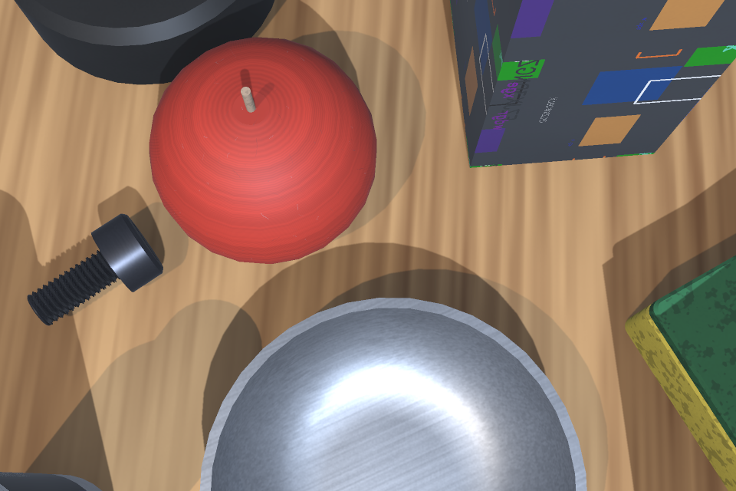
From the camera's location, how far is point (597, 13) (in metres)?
0.197

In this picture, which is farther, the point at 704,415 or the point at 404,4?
the point at 404,4

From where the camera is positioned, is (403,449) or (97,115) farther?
(97,115)

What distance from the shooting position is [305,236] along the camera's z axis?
9.50 inches

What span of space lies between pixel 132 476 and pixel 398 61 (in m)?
0.163

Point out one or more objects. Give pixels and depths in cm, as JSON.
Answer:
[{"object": "bolt", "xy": [99, 271], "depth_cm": 26.5}]

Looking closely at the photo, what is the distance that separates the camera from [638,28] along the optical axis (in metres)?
0.206

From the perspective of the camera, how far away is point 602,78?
0.231 meters

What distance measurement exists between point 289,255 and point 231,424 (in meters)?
0.051

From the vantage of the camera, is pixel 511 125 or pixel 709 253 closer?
pixel 511 125

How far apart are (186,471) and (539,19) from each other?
16.8cm

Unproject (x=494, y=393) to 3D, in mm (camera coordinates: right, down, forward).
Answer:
(38, 45, 258)

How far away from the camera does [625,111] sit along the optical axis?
25.4 centimetres

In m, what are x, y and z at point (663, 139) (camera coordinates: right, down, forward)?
(0.096, -0.034, 0.278)

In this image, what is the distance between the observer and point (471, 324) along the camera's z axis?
0.245m

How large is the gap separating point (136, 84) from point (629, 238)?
0.578 ft

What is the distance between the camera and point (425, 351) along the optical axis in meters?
0.261

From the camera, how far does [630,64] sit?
0.734 ft
